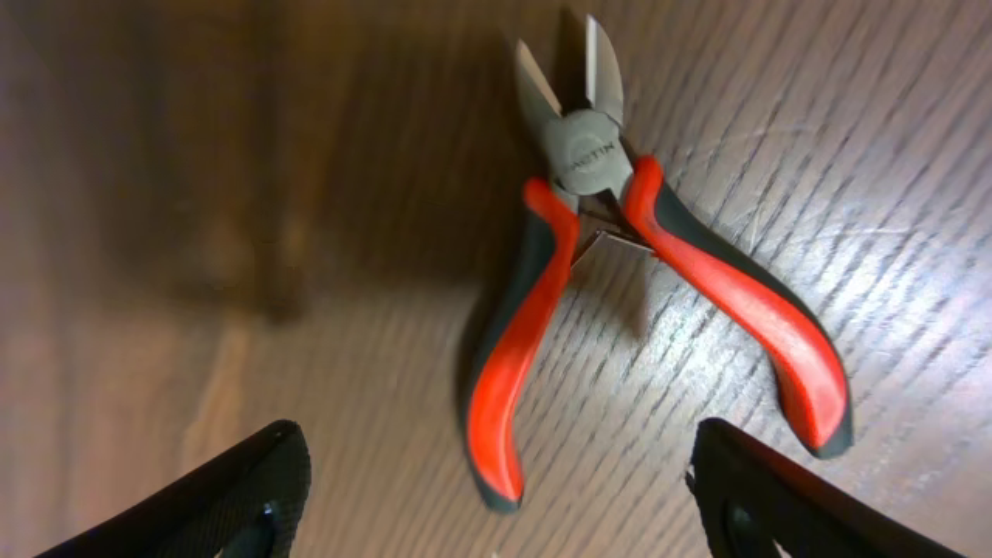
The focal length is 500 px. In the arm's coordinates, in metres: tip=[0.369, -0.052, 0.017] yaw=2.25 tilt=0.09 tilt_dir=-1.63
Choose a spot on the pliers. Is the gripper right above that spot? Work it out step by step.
Pliers: at (594, 168)
Spot straight below the gripper: (496, 405)
Offset right in the picture ~ 0.017 m
Offset up in the picture ~ 0.052 m
Picture right, in the arm's axes = (cos(yaw), sin(yaw)) = (cos(2.25), sin(2.25)) = (-0.628, 0.778)
Picture up, in the arm's axes = (-sin(yaw), cos(yaw)) = (-0.778, -0.628)
Move = offset right * picture right + offset up * picture up = 0.017 * (-0.628, 0.778) + 0.052 * (-0.778, -0.628) = (-0.051, -0.019) m
Target = tip + move = (0.369, -0.052) + (-0.051, -0.019) = (0.318, -0.071) m
Distance to move = sqrt((-0.051)**2 + (-0.019)**2) = 0.054 m
Lined up (within 0.02 m)? 0.054 >= 0.02, so no
